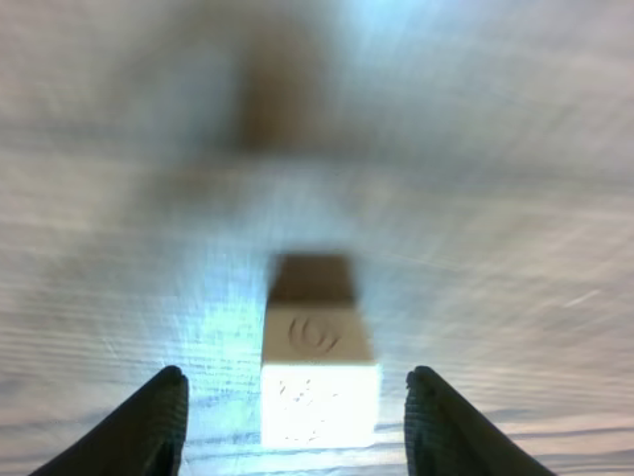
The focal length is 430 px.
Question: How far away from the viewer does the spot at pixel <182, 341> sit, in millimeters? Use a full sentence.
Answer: The range from the camera to the spot at pixel <182, 341> is 144 millimeters.

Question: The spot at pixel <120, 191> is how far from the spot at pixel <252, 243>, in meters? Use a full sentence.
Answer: The Euclidean distance from the spot at pixel <252, 243> to the spot at pixel <120, 191> measures 0.042 meters.

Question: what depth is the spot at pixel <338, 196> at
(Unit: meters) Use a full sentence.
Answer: The distance from the camera to the spot at pixel <338, 196> is 0.129 meters.

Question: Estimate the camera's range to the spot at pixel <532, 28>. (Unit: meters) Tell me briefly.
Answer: The depth of the spot at pixel <532, 28> is 0.116 meters.

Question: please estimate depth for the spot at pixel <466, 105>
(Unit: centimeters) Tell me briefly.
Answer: The spot at pixel <466, 105> sits 12.2 centimeters from the camera.

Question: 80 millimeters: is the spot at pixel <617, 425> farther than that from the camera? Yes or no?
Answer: Yes.

